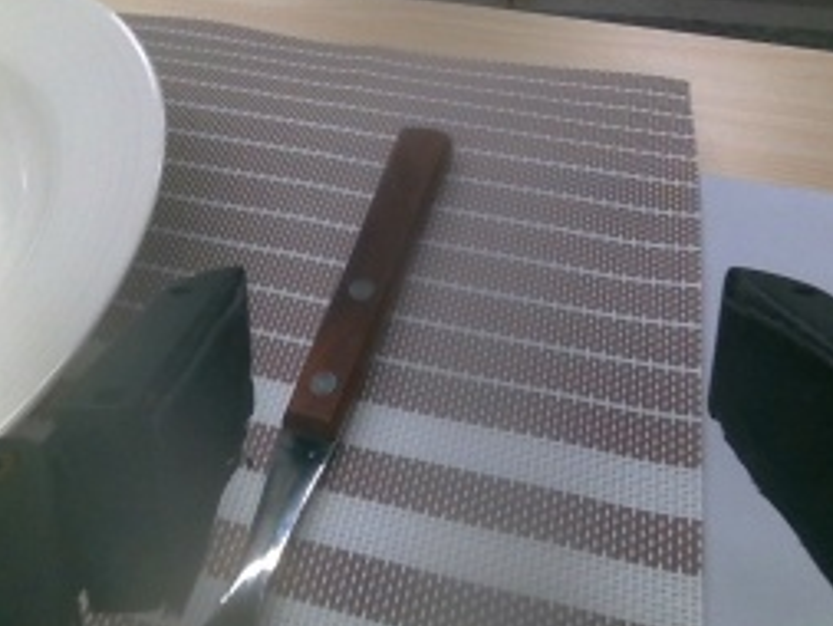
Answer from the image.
How much is the width of the brown wooden handle? Measure in centimetres. Leave out the unit.

1.4

